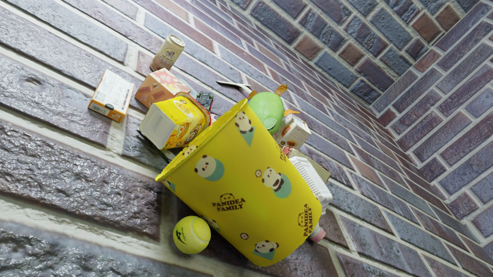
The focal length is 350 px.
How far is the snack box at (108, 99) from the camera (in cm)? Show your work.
Edges: (122, 77), (104, 115)
Real size ≈ 9.6 cm
Size in the image = √((122 - 104)² + (115 - 77)²) = 42 px
Distance from the camera = focal length · real size / size in the image = 350 · 9.6 / 42 = 80.0 cm
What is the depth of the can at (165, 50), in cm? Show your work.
Edges: (176, 36), (153, 71)
Real size ≈ 12.6 cm
Size in the image = √((176 - 153)² + (71 - 36)²) = 42 px
Distance from the camera = focal length · real size / size in the image = 350 · 12.6 / 42 = 105.0 cm
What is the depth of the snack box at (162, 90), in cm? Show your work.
Edges: (135, 97), (180, 80)
Real size ≈ 12.6 cm
Size in the image = √((180 - 135)² + (97 - 80)²) = 48 px
Distance from the camera = focal length · real size / size in the image = 350 · 12.6 / 48 = 91.9 cm
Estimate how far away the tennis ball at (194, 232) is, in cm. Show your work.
Edges: (192, 215), (192, 254)
Real size ≈ 6.8 cm
Size in the image = 254 - 215 = 39 px
Distance from the camera = focal length · real size / size in the image = 350 · 6.8 / 39 = 61.0 cm
